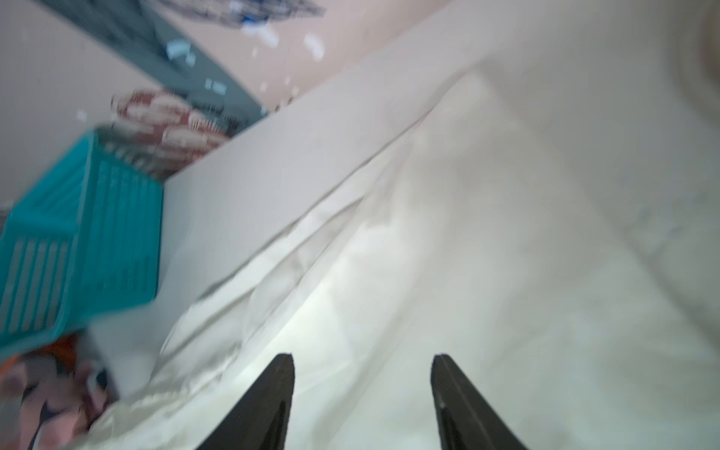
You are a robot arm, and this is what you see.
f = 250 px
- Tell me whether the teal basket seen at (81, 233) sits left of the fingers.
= Yes
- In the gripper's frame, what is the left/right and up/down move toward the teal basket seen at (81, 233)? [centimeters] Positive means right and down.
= -34.0, 5.9
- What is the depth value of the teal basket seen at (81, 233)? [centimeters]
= 30.4
